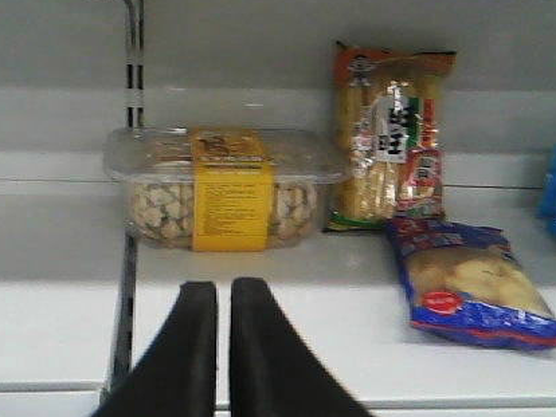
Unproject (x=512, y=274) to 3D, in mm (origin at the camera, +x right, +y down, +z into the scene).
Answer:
(195, 54, 585)

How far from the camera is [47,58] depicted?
0.698m

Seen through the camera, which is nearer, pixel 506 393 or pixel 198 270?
pixel 506 393

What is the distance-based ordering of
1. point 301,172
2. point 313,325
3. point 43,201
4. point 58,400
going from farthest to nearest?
point 43,201, point 301,172, point 313,325, point 58,400

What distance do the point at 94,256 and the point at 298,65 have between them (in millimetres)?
308

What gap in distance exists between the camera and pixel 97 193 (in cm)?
76.5

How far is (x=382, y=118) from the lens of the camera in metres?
0.710

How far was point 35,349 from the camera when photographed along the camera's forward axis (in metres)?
0.495

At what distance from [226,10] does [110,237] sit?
27.3cm

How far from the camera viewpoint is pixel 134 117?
2.426ft

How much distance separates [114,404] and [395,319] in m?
0.515

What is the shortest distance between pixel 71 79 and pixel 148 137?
110 mm

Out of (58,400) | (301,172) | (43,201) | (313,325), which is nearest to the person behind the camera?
(58,400)

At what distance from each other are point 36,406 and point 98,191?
1.149 ft

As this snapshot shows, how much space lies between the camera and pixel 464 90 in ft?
2.543

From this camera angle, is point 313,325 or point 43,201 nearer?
point 313,325

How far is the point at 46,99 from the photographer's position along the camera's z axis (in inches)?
28.18

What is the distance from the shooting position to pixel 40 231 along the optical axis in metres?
0.674

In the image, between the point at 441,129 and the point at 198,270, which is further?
the point at 441,129

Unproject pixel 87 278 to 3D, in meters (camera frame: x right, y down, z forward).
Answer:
(-0.172, 0.064, 0.597)

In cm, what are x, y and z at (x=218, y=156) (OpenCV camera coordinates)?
(-5.8, -5.1, 64.0)

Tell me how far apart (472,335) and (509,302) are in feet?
0.144

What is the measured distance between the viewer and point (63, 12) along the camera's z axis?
68.1cm
